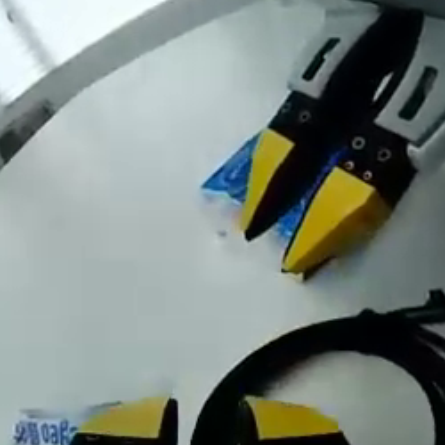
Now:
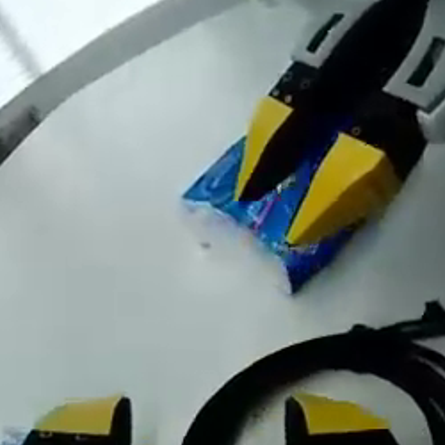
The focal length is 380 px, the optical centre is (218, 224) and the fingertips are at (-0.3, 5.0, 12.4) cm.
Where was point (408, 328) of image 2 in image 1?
[412, 314]
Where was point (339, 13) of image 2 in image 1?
[335, 37]
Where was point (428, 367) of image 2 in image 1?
[431, 350]
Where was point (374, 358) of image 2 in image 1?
[380, 341]
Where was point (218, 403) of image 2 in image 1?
[231, 382]
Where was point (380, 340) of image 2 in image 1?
[386, 324]
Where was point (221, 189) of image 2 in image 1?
[239, 181]
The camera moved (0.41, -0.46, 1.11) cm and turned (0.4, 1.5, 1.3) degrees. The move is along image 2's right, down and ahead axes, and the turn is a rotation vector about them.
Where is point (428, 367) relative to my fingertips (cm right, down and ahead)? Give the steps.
Same point in image 1: (431, 350)
Lens distortion: too large to triangulate
Depth by eye: about 12.9 cm
Right of the camera: about 8.5 cm
Down from the camera: about 5.8 cm
Offset = (right, down, depth) - fingertips = (8.5, 5.8, 12.9) - (-0.3, 5.0, 12.4) = (8.8, 0.8, 0.5) cm
Would closing now pinch that exact spot? no
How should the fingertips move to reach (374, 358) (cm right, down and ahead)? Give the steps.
Same point in image 1: (380, 341)
Lens distortion: too large to triangulate
Depth by eye: about 14.5 cm
Right of the camera: about 6.7 cm
Down from the camera: about 5.7 cm
Offset = (right, down, depth) - fingertips = (6.7, 5.7, 14.5) - (-0.3, 5.0, 12.4) = (7.0, 0.7, 2.1) cm
Would closing now pinch that exact spot? no
